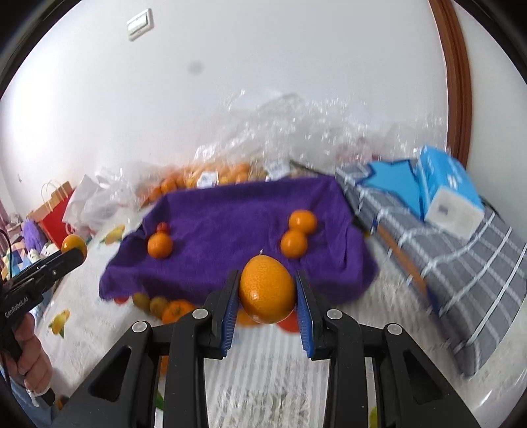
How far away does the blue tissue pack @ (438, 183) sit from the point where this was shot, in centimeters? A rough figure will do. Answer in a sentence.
The distance from the camera to the blue tissue pack @ (438, 183) is 18 centimeters.

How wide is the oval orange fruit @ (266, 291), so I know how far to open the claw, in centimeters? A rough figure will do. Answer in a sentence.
The width of the oval orange fruit @ (266, 291) is 3 centimeters.

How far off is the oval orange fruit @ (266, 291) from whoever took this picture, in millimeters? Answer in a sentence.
The oval orange fruit @ (266, 291) has a depth from the camera of 98 millimeters.

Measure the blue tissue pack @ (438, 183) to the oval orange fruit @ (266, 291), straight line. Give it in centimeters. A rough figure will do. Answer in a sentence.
The oval orange fruit @ (266, 291) lies at a distance from the blue tissue pack @ (438, 183) of about 24 centimeters.

